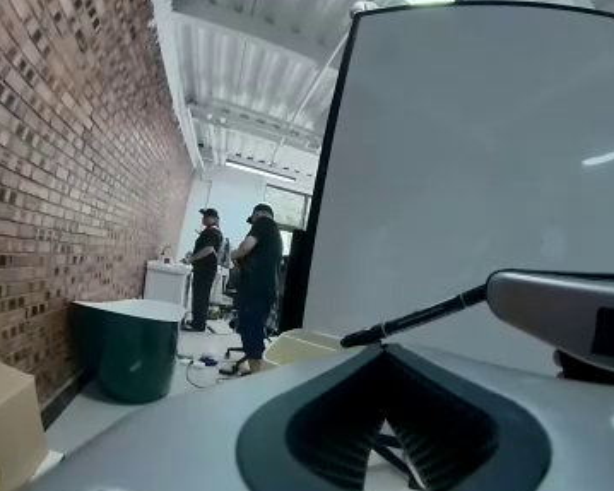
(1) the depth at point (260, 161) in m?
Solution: The camera is 4.43 m from point (260, 161).
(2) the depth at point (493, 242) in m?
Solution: The camera is 0.31 m from point (493, 242).
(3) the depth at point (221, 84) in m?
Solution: The camera is 2.90 m from point (221, 84).
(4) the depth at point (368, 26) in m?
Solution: The camera is 0.48 m from point (368, 26).
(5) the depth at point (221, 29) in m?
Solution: The camera is 1.76 m from point (221, 29).
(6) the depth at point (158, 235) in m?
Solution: The camera is 3.30 m from point (158, 235).
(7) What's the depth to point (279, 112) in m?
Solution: 3.30 m or so.
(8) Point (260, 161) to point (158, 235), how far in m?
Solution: Somewhere around 2.06 m.
